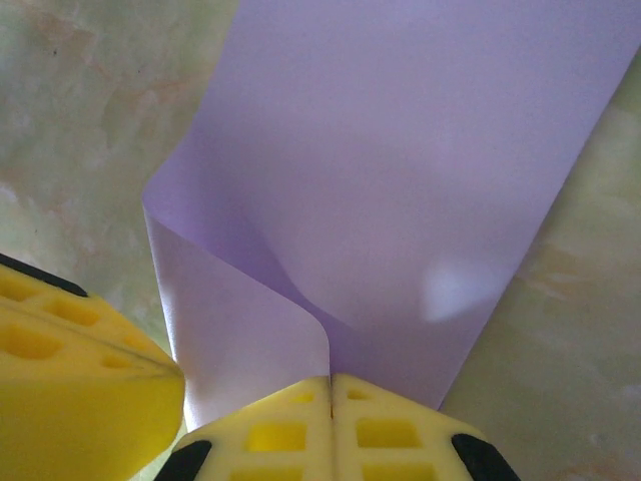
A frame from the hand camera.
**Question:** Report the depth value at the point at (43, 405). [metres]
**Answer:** 0.057 m

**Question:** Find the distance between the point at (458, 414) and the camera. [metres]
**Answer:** 0.084 m

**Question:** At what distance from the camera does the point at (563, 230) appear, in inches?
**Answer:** 3.0 in

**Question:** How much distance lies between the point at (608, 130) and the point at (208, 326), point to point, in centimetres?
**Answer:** 10.7 cm

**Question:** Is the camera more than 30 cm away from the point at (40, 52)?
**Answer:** no

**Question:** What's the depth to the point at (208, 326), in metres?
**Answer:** 0.115 m

